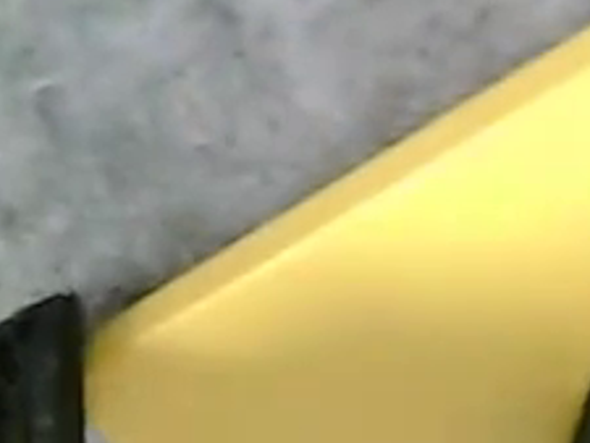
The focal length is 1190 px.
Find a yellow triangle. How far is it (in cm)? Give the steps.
Location: (350, 394)
Opposite edges: (210, 261), (589, 385)
Size in the image = √((589 - 210)² + (385 - 261)²) = 399 px
True size ≈ 3.6 cm
Distance = focal length · true size / size in the image = 1190 · 3.6 / 399 = 10.7 cm
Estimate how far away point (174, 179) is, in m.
0.111
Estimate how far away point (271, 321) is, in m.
0.107
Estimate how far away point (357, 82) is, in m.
0.104
